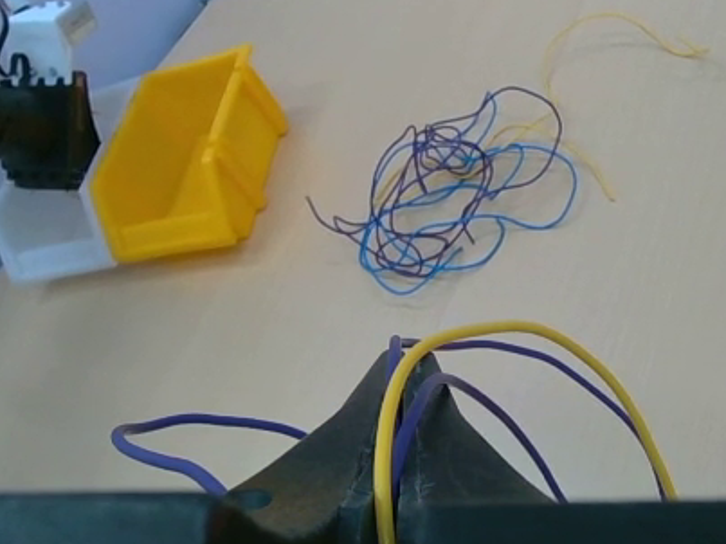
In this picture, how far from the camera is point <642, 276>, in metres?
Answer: Its depth is about 0.407 metres.
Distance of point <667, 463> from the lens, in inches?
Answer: Maybe 13.4 inches.
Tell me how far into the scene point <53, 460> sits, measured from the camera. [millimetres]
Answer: Roughly 541 millimetres.
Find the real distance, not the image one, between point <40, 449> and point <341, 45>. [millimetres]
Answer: 443 millimetres
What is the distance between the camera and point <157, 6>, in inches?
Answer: It's roughly 35.6 inches from the lens.
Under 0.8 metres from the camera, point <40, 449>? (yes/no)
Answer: Yes.
